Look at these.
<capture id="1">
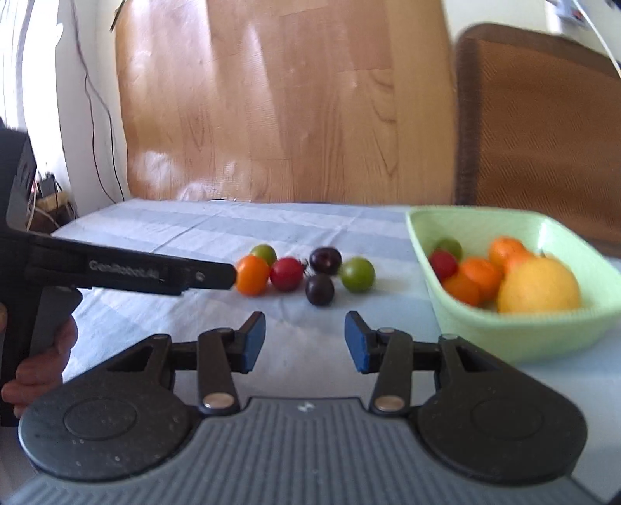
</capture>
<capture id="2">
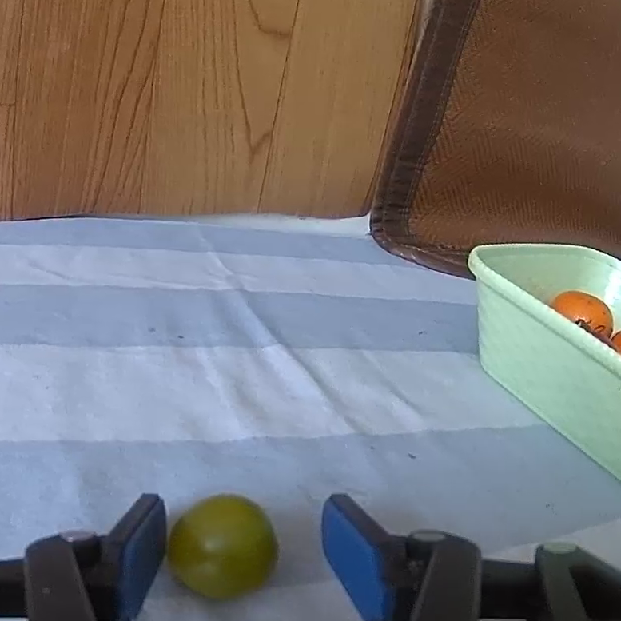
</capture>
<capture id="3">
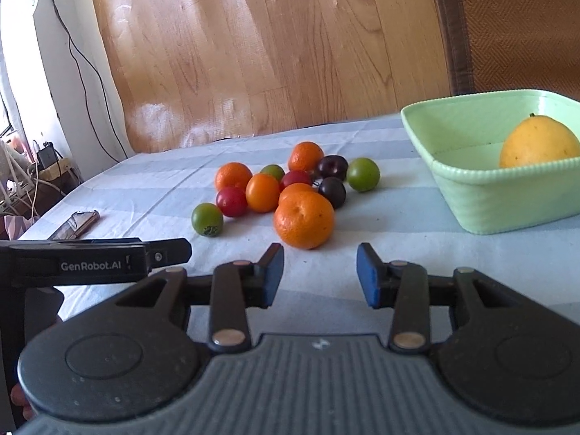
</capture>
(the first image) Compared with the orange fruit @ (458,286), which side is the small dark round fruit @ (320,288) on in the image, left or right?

left

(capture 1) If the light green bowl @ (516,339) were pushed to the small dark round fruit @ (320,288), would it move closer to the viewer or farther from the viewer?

farther

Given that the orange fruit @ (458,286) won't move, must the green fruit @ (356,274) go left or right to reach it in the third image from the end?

right

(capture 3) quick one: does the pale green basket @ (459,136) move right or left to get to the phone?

left

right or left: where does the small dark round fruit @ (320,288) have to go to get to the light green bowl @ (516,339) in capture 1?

right

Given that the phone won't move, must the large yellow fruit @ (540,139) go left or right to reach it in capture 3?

left

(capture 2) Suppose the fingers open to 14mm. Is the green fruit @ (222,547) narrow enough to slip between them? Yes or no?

no

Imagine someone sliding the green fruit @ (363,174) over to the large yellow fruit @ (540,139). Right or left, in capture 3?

right

